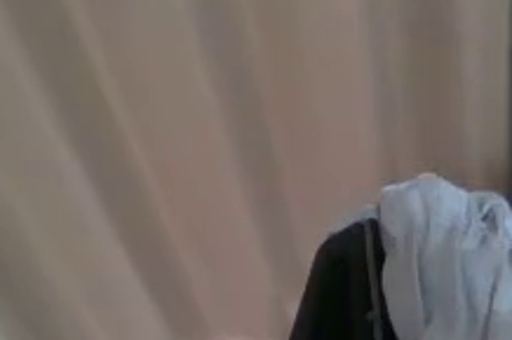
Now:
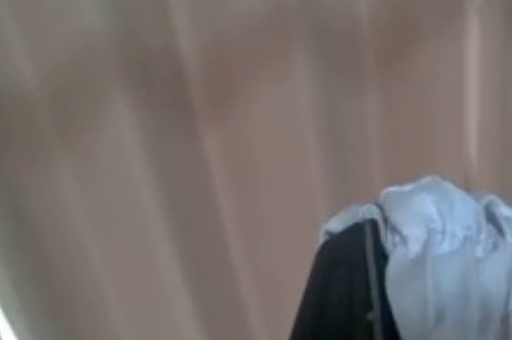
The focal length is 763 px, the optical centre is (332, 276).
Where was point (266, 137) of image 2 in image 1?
out of view
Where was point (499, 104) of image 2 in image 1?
out of view
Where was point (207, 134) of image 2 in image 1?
out of view
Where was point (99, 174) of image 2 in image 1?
out of view
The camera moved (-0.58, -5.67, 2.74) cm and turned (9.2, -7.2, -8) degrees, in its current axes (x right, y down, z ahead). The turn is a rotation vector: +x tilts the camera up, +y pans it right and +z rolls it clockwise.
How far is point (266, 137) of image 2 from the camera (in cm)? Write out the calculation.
Same point in image 1: out of view, so can't triangulate
Estimated depth ≈ 81.2 cm
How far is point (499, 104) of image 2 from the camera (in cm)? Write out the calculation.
Same point in image 1: out of view, so can't triangulate
Estimated depth ≈ 89.3 cm
